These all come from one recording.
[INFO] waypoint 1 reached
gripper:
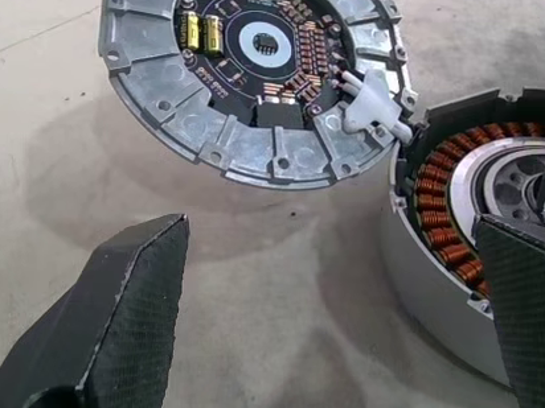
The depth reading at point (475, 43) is 232 mm.
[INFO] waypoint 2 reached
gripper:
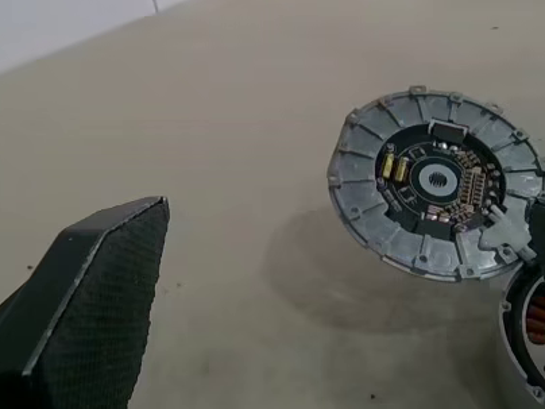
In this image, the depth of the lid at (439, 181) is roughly 191 mm.
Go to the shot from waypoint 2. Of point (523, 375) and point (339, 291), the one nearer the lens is point (523, 375).
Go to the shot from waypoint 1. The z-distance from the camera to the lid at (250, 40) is 144 mm.
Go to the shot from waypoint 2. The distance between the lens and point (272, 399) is 186 mm.
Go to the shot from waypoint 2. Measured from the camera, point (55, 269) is 71 mm away.
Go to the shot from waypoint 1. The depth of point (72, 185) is 175 mm.
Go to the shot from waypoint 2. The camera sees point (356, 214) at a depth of 194 mm.
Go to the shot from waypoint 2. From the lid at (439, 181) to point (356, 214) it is 32 mm.
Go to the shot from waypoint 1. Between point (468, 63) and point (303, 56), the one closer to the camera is point (303, 56).
